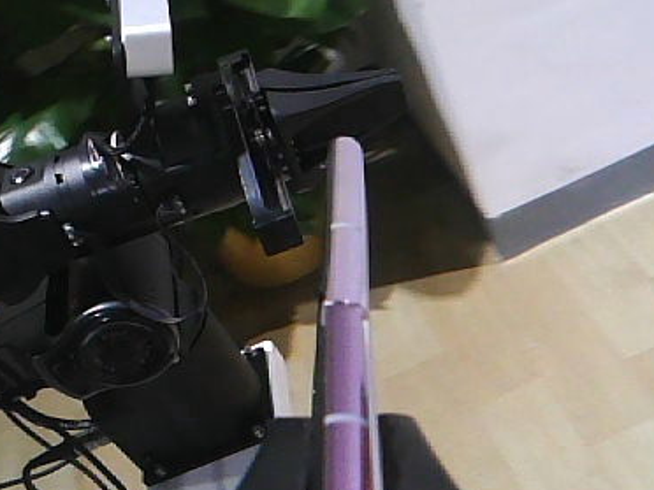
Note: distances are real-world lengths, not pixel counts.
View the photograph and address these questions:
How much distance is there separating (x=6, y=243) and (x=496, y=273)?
4.317 feet

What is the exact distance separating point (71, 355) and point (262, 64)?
1015 mm

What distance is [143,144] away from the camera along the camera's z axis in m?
0.428

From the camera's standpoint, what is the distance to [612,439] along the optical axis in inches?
51.80

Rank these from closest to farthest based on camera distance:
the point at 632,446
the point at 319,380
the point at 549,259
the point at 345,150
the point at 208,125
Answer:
1. the point at 319,380
2. the point at 345,150
3. the point at 208,125
4. the point at 632,446
5. the point at 549,259

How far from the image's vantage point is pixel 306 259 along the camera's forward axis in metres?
1.802

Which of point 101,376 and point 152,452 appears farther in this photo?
point 152,452

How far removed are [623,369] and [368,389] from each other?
4.515 ft

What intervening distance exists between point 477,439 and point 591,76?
25.02 inches

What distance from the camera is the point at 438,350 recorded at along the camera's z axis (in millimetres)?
1573

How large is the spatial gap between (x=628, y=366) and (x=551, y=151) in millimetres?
396

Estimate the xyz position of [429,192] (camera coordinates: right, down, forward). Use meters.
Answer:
(0.224, -0.116, 1.892)

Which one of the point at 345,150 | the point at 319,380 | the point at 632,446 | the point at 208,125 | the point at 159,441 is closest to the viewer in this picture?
the point at 319,380

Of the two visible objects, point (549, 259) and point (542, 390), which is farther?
point (549, 259)

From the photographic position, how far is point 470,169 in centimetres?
153.1

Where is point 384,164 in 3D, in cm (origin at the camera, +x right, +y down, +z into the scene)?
(13.4, -19.0, 203.1)

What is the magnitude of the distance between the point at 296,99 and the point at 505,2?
3.297 feet

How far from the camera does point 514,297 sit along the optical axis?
159.0 centimetres

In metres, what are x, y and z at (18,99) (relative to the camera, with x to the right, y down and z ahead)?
(-0.455, -0.216, 1.300)

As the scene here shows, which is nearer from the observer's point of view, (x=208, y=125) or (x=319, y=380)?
(x=319, y=380)

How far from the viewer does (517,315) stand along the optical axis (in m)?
1.557

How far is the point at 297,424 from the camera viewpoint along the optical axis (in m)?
0.110

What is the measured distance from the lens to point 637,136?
1.553 m
